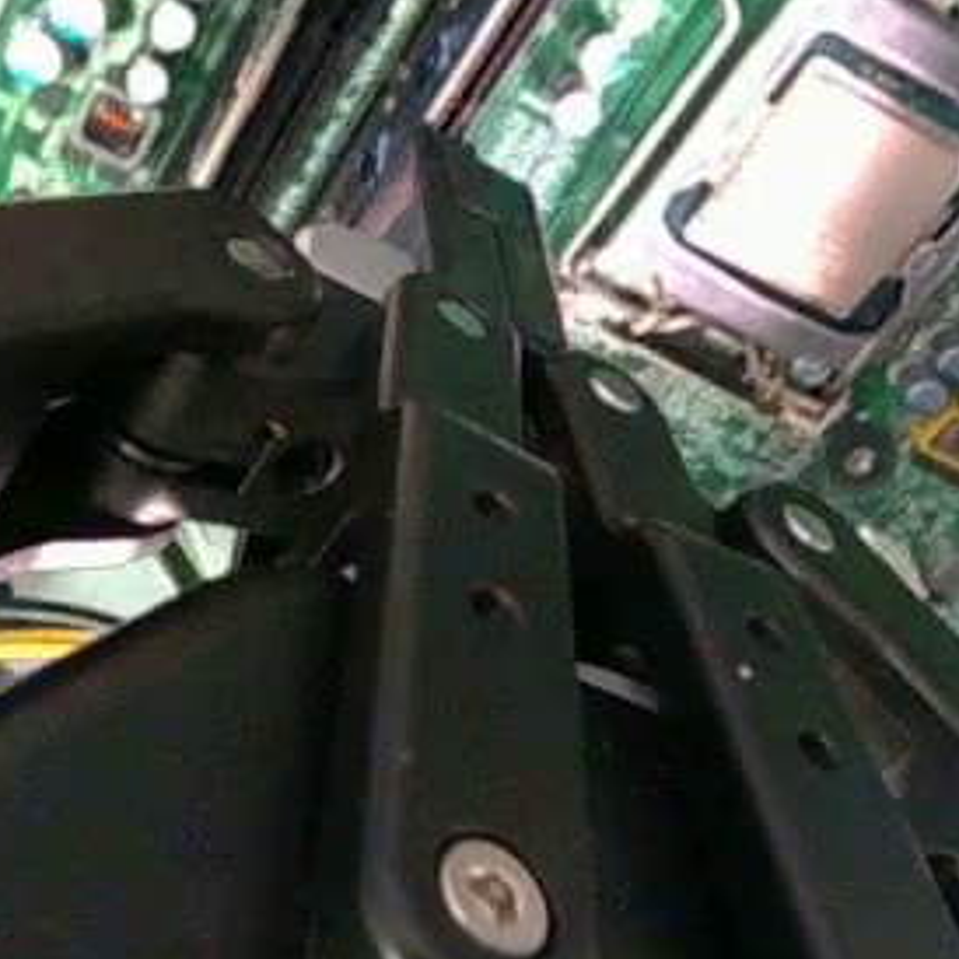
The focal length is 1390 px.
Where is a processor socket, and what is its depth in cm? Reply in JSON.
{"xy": [845, 162], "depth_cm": 19.9}
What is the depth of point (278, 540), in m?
0.12
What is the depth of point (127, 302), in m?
0.10
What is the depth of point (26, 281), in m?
0.10
